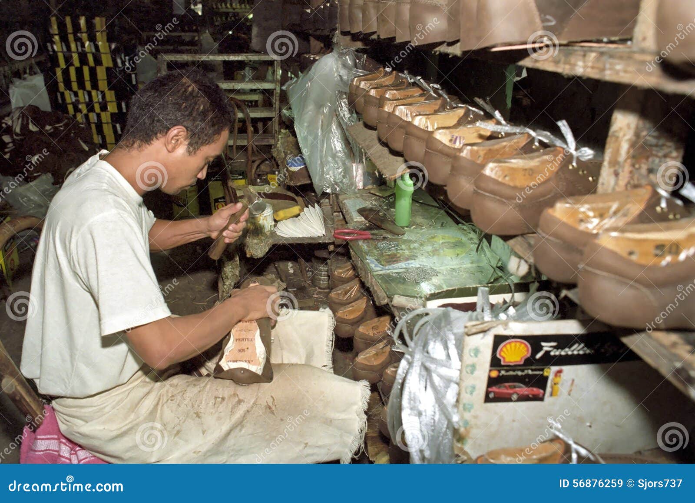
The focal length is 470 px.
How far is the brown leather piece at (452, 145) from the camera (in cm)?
164.5
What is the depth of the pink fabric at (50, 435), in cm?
200.4
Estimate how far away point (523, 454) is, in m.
1.402
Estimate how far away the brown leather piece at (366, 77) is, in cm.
311.5
